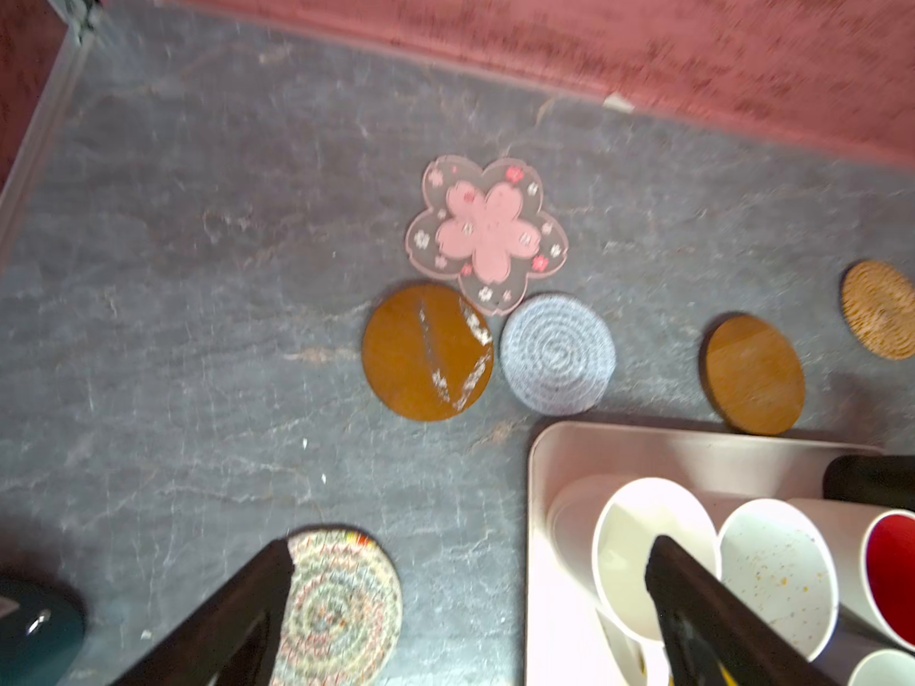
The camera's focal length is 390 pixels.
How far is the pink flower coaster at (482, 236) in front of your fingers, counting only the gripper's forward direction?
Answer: 30.4 cm
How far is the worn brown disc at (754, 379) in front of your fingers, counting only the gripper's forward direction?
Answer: 25.2 cm
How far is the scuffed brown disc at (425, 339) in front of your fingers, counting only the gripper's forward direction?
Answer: 22.7 cm
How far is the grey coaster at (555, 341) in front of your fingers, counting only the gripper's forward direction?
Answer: 25.2 cm
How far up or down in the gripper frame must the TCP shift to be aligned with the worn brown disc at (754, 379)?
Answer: down 11.1 cm
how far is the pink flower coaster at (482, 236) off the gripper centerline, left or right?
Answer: right 1.3 cm
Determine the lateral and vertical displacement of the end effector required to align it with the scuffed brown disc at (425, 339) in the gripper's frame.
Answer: left 3.6 cm, down 5.7 cm
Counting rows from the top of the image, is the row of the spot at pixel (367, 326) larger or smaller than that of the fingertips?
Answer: smaller
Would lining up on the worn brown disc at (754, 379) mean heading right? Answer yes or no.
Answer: yes
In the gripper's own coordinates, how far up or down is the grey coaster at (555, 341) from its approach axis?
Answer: down 7.2 cm
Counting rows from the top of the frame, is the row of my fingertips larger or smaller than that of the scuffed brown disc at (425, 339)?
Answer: larger
